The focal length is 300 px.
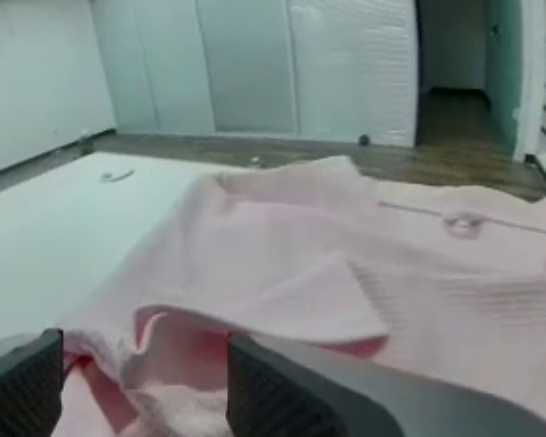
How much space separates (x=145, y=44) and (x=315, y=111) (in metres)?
2.488

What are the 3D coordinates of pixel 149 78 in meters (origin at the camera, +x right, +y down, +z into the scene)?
(-1.613, -2.008, 3.721)

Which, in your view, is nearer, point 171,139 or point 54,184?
point 54,184

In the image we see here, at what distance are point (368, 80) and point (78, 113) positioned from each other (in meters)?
4.158

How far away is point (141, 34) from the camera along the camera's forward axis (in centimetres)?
340.9

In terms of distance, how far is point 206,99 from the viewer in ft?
11.453

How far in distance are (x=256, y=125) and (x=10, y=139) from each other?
11.613 feet

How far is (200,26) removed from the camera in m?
3.031

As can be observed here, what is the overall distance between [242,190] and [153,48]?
4148 mm

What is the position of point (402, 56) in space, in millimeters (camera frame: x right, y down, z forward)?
(1166, -1292, 2460)

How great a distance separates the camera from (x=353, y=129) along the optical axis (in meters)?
2.956

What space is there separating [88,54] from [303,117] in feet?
12.018

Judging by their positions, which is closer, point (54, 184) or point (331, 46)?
point (54, 184)

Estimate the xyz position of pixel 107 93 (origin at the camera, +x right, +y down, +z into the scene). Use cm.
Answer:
(-265.8, -216.4, 429.0)

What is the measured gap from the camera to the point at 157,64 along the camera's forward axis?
139.48 inches

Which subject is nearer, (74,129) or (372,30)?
(372,30)

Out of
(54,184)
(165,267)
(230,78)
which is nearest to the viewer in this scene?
(165,267)

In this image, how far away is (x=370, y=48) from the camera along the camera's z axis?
253.4cm

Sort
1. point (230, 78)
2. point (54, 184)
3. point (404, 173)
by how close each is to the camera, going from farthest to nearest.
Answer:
point (230, 78), point (404, 173), point (54, 184)

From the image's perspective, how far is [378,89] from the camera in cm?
268.6

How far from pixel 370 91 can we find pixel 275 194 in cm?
282.7

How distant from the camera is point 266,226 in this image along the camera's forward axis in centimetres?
22.6

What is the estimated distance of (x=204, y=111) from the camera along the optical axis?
358.8 cm
